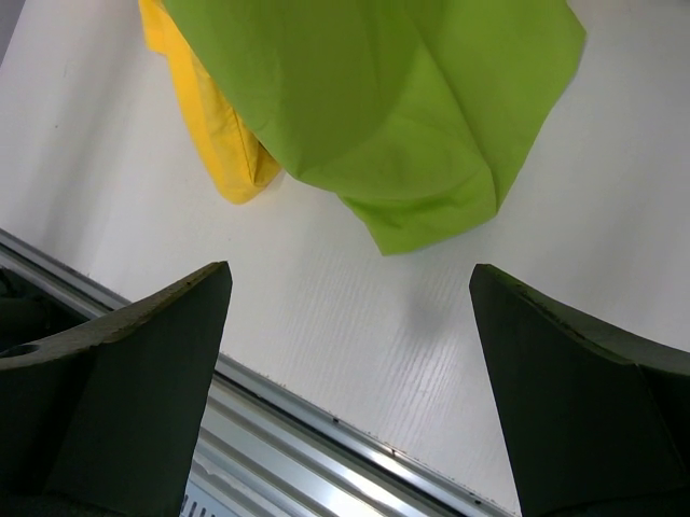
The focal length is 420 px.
pixel <510, 103> depth (from camera):
31.7 centimetres.
pixel <165, 199> distance to camera:
44.7 centimetres.
d(pixel <510, 103>, pixel <44, 388>):
33.5 centimetres.
closer to viewer pixel <44, 388> vs pixel <486, 94>:
Pixel <44, 388>.
direct distance pixel <165, 199>–pixel <486, 94>:
33.7 centimetres.
